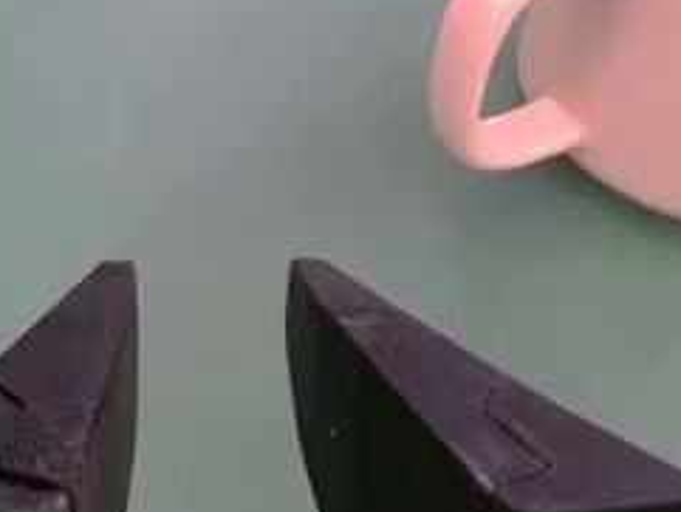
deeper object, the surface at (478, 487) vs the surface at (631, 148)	surface at (631, 148)
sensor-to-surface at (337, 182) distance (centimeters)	25.4
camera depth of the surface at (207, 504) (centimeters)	20.1
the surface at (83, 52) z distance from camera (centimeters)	28.1
